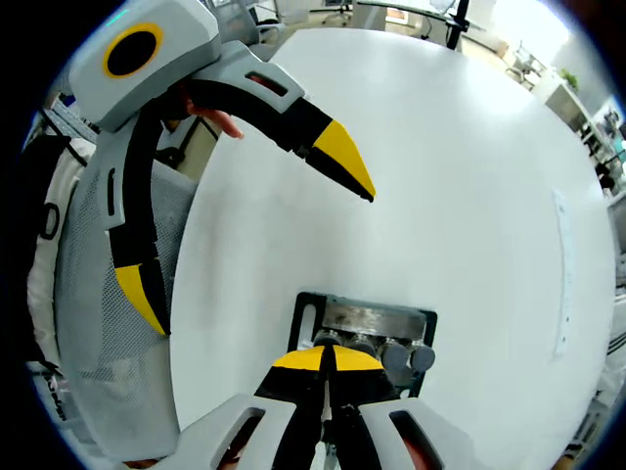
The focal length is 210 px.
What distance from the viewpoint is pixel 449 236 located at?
0.644 feet

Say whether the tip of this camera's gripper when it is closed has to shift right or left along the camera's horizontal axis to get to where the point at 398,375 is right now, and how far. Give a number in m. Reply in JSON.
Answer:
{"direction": "right", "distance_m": 0.056}

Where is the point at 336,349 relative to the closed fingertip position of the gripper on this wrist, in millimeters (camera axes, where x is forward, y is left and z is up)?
(-23, -4, 7)

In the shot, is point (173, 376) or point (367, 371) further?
point (173, 376)

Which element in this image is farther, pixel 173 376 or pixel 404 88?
pixel 404 88

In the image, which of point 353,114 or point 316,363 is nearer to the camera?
point 316,363

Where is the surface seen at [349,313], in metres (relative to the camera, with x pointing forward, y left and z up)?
(0.149, -0.021, -0.049)

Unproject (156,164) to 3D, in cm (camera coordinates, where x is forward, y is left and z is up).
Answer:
(18.2, 20.6, 10.3)

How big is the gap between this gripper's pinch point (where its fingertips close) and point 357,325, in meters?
0.030

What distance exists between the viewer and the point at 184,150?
110.3 cm

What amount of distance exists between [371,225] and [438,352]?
0.503ft

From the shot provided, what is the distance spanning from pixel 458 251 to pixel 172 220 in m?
0.349

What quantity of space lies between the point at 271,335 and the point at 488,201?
0.998 feet

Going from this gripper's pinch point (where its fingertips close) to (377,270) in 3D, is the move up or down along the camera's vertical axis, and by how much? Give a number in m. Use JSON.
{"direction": "up", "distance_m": 0.040}

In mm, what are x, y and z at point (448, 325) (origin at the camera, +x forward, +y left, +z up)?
(178, -132, -81)

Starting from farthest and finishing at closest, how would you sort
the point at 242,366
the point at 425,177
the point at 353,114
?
the point at 353,114 > the point at 425,177 > the point at 242,366

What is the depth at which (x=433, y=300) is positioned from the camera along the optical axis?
185 millimetres

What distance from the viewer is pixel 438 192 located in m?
0.207

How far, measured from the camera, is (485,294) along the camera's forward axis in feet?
0.587

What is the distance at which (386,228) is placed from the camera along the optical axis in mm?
204

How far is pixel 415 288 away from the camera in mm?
189

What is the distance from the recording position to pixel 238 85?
7.6 cm

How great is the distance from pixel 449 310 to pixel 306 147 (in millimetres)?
201

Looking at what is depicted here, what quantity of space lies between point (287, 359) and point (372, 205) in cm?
17.2

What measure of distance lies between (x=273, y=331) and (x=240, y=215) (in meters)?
0.130

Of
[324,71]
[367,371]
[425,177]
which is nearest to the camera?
[367,371]

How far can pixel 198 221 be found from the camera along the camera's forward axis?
224 millimetres
